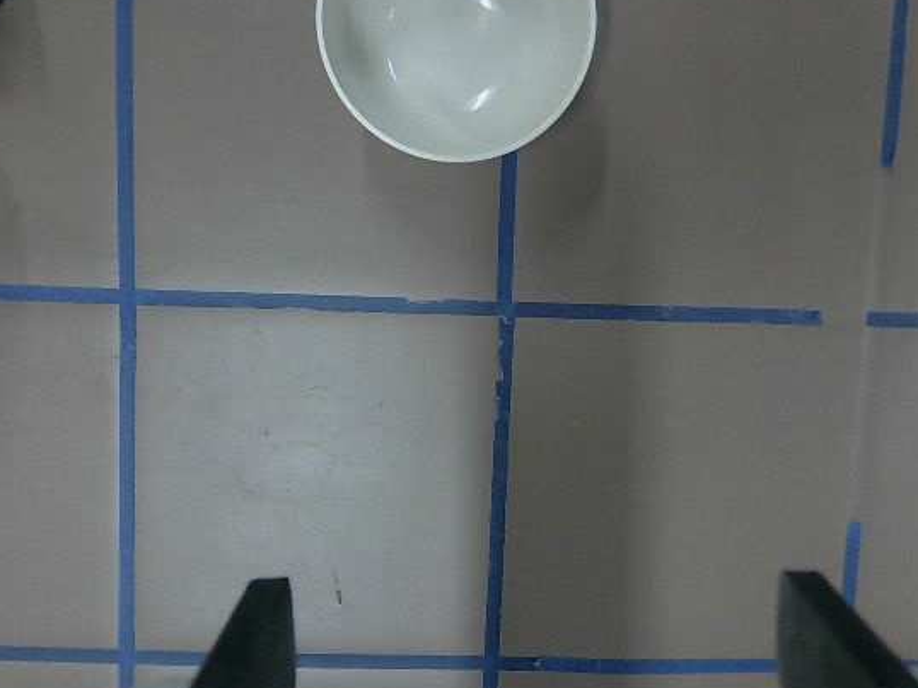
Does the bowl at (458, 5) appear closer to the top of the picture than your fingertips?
Yes.
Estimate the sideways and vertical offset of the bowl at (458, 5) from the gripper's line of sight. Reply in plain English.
19 millimetres left and 208 millimetres up, then it's aligned.
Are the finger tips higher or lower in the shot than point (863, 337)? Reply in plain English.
The finger tips are lower in the shot.
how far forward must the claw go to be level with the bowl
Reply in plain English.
351 millimetres along the approach axis.
